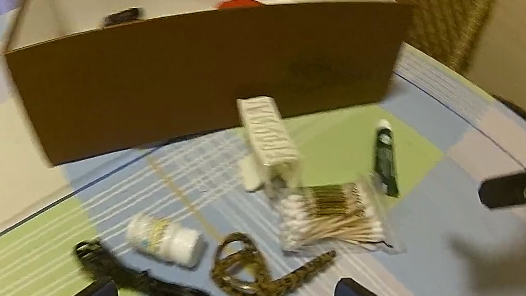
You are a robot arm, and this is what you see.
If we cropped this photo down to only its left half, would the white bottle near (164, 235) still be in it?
yes
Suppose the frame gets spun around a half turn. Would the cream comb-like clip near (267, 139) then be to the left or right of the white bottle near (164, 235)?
left
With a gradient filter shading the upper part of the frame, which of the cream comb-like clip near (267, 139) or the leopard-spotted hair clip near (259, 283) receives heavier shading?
the cream comb-like clip
